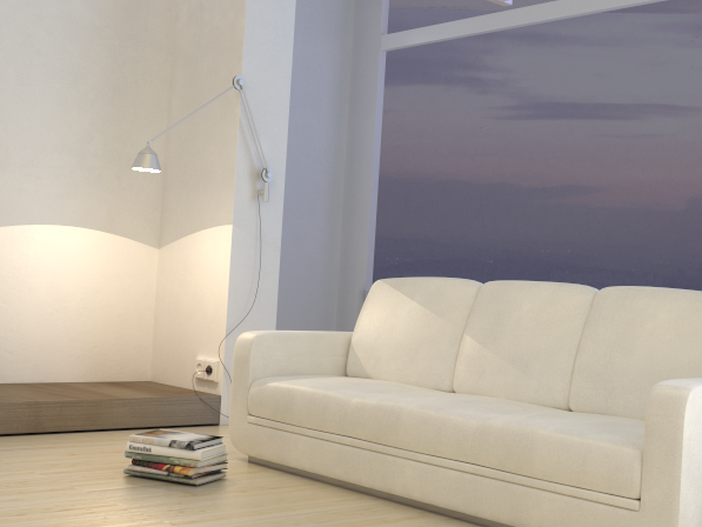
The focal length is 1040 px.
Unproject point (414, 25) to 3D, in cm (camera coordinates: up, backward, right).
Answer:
(272, -1196, 72)

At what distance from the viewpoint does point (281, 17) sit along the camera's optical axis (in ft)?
19.1

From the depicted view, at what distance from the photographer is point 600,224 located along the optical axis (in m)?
11.7

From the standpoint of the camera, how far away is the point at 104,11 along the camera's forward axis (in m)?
5.84

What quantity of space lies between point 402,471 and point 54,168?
113 inches

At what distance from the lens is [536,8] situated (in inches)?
293

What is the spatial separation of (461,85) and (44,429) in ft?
26.3

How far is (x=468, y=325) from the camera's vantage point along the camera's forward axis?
176 inches

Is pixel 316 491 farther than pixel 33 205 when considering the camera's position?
No

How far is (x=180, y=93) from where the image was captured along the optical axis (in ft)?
19.9

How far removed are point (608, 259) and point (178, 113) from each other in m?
6.82

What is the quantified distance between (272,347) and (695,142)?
8252 millimetres

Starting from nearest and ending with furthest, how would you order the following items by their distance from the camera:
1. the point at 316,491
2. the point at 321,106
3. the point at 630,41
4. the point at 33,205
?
the point at 316,491
the point at 33,205
the point at 321,106
the point at 630,41

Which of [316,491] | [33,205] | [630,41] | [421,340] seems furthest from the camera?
[630,41]

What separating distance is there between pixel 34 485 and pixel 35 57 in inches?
107

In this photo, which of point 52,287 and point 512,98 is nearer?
point 52,287

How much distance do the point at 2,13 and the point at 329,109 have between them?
11.9 ft

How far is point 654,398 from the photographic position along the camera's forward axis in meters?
3.14

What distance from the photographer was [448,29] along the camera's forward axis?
26.4 ft

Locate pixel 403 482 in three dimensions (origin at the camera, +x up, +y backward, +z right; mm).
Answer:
(-802, -3828, 192)

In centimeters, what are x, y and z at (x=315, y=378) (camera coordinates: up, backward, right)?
(-50, -453, -15)

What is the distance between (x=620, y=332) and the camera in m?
3.92

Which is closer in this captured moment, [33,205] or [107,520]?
[107,520]
